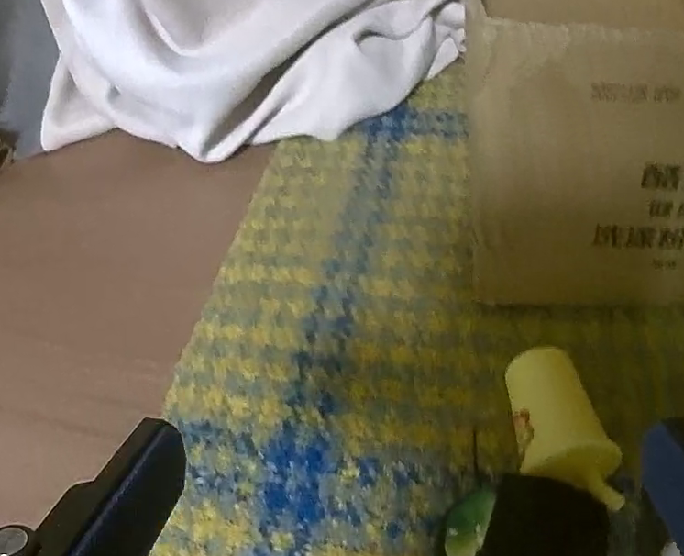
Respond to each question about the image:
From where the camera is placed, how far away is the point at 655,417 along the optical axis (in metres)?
0.21

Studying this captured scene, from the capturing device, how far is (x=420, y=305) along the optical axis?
0.913 ft

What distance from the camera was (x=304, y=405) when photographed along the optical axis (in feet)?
0.83

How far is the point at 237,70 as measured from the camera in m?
0.36

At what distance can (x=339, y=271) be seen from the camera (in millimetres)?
304

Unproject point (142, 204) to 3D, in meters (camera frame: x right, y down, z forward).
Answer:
(-0.148, -0.053, 0.396)

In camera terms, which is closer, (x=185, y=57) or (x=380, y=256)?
(x=380, y=256)

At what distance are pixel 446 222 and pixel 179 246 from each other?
170 mm

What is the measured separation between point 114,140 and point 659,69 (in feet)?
1.49

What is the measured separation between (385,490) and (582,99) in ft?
0.55

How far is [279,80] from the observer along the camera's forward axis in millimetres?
387

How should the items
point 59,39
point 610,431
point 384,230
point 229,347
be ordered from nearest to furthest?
point 610,431 → point 229,347 → point 384,230 → point 59,39

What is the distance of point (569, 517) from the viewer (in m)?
0.15

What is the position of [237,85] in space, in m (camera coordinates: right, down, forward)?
(-0.074, -0.129, 0.364)

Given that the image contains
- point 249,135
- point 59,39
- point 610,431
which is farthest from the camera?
point 59,39

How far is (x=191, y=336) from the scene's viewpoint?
0.30 meters

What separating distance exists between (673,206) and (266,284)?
0.21 m

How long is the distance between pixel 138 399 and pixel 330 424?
0.355ft

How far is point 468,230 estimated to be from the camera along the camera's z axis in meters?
0.31

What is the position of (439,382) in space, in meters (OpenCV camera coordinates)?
(0.043, 0.047, 0.247)

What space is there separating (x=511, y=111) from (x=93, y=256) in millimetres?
302

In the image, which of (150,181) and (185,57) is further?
(150,181)
